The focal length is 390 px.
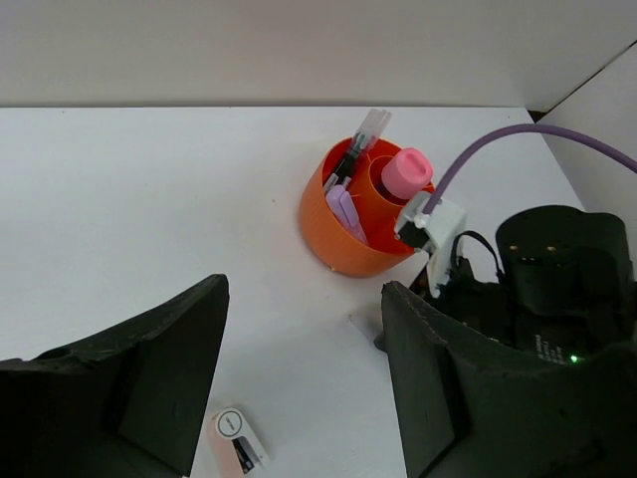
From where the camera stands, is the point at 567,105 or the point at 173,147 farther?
the point at 567,105

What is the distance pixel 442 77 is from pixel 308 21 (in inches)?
10.88

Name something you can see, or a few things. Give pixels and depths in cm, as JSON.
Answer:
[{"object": "orange tub", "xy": [345, 236], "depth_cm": 39.4}, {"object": "pink glue stick", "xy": [406, 171], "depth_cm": 37.1}]

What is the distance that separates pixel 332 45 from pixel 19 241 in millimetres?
402

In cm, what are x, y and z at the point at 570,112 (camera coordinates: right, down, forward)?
(51.7, -26.8, 79.3)

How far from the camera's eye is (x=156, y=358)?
0.282 ft

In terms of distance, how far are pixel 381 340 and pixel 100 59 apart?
1.395 feet

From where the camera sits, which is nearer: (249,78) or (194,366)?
(194,366)

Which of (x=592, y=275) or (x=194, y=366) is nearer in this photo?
(x=194, y=366)

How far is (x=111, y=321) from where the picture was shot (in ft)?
1.188

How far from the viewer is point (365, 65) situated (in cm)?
53.3

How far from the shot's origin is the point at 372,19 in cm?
46.0

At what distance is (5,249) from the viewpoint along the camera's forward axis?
1.157ft

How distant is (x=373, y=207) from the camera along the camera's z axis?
1.333 ft

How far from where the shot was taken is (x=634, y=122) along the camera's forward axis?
70.1 cm

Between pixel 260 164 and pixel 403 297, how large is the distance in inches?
16.02

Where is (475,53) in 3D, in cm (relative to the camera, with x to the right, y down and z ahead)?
(23.5, -28.4, 58.1)

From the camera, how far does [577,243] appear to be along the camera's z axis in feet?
0.763
